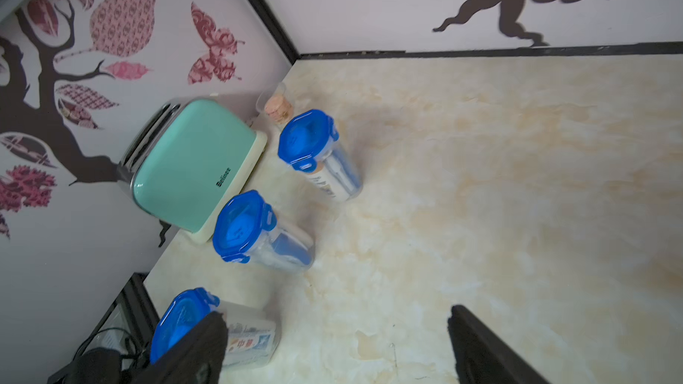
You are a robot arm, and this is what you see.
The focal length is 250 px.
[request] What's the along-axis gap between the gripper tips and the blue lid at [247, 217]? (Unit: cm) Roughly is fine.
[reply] 21 cm.
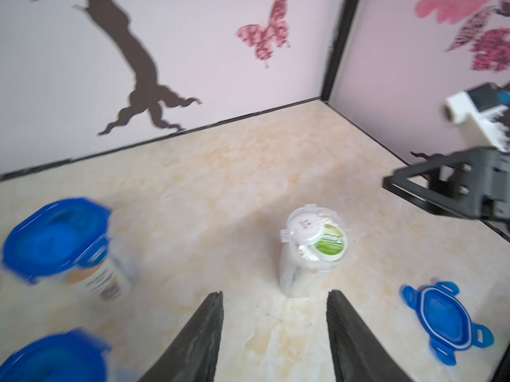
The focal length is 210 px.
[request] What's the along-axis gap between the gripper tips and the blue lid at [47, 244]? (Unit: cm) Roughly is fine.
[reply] 10 cm.
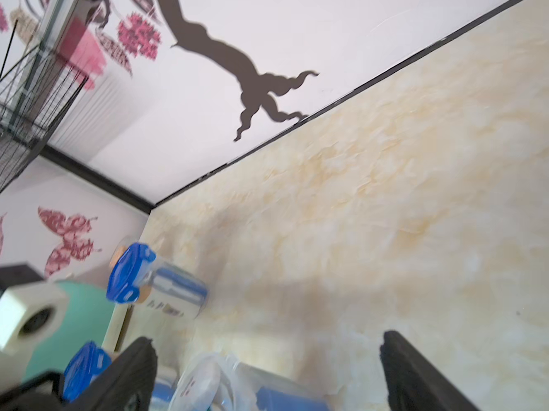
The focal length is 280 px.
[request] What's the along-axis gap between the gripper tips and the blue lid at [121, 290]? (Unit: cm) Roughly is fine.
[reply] 24 cm.
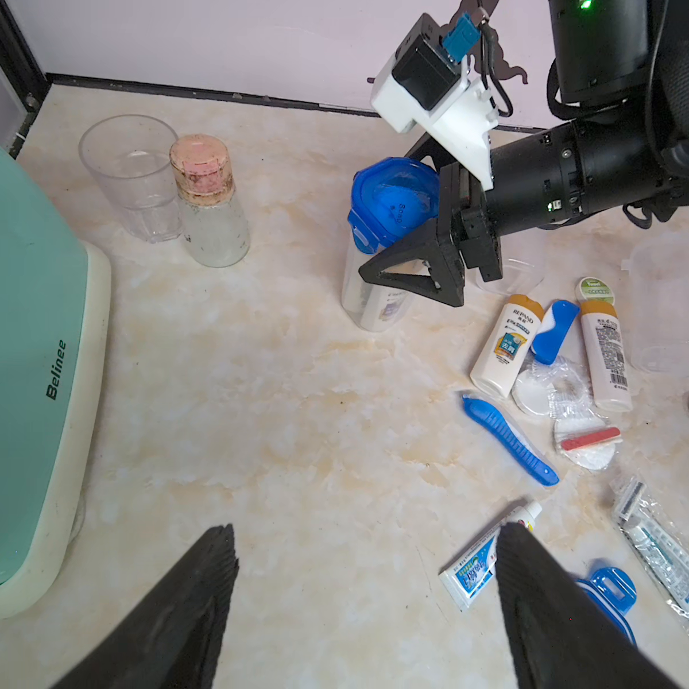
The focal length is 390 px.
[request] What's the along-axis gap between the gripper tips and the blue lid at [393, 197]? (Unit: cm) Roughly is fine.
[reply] 24 cm.
